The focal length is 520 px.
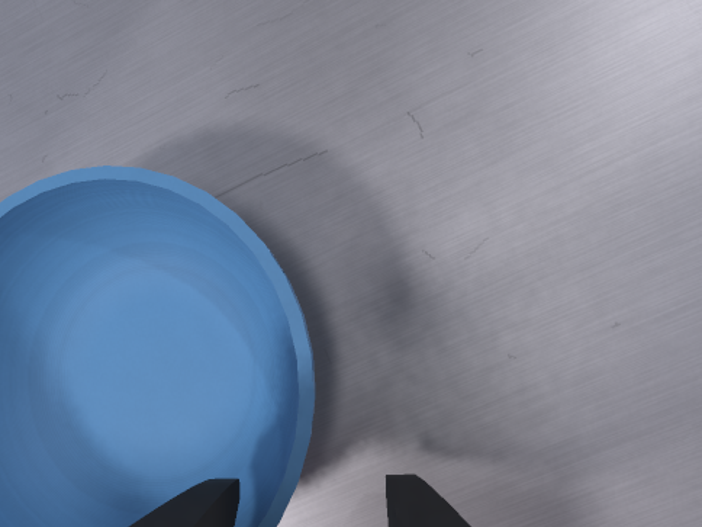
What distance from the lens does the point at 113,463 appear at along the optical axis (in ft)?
0.444

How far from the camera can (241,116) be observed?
14.1 centimetres

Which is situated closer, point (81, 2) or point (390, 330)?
point (390, 330)

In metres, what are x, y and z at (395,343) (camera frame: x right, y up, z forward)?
(0.011, -0.020, 0.129)

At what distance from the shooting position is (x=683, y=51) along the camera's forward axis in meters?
0.123

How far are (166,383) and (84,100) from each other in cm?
8.5

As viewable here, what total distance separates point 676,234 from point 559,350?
1.50 inches

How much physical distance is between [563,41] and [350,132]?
5.7 centimetres

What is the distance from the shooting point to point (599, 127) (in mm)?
125

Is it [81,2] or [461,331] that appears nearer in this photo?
[461,331]

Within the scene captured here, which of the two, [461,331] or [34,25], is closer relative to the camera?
[461,331]

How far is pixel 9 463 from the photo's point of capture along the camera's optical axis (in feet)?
0.425

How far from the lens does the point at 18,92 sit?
0.153 meters

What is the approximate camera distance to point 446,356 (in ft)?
0.417

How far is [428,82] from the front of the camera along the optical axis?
0.133m

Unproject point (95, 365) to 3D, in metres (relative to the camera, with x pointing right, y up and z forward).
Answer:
(-0.068, -0.027, 0.138)

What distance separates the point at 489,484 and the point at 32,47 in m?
0.175
